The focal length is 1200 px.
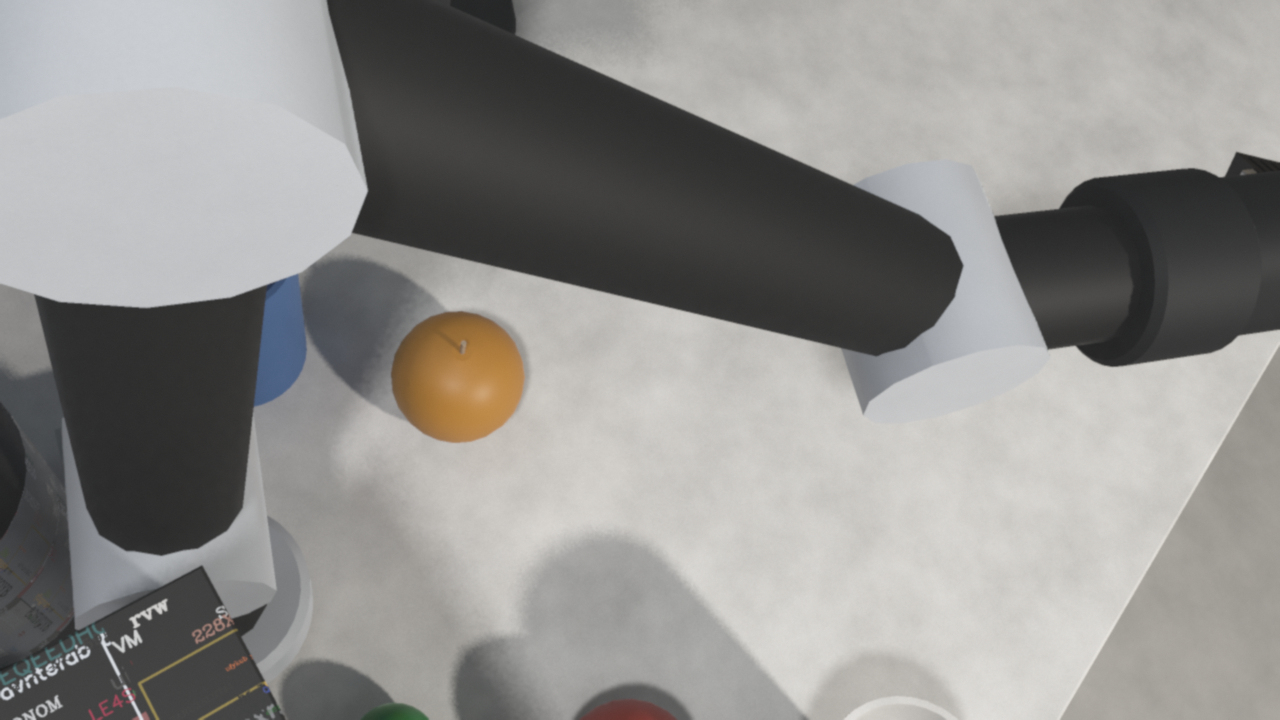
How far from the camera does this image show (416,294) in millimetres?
647

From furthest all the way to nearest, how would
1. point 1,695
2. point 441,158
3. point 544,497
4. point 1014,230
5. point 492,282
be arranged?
point 492,282 → point 544,497 → point 1014,230 → point 1,695 → point 441,158

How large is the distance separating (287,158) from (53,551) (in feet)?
1.114

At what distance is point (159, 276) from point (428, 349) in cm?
36.6

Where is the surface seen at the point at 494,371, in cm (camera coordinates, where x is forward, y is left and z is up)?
(57.6, 7.0, -0.6)

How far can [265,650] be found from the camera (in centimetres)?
52.4

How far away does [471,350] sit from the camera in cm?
57.3

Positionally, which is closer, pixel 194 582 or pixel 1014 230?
pixel 194 582

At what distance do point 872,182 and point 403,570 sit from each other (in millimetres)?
312

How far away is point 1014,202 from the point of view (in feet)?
2.476

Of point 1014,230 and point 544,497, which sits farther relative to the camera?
point 544,497

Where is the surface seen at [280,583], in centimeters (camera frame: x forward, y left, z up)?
(53.7, 16.1, -10.0)

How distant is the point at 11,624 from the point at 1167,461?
1.967ft

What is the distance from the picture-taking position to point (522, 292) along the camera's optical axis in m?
0.660

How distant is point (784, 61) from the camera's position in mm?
764

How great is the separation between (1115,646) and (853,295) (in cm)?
111.5

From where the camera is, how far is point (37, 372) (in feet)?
1.932

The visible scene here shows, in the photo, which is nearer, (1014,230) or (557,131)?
(557,131)

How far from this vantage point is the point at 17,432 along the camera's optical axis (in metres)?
0.419

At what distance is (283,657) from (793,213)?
1.119 feet

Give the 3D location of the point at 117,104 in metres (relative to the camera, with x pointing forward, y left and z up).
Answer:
(0.163, 0.071, 0.035)

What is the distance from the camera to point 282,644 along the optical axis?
0.527 m

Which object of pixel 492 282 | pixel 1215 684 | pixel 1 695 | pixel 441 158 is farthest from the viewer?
pixel 1215 684
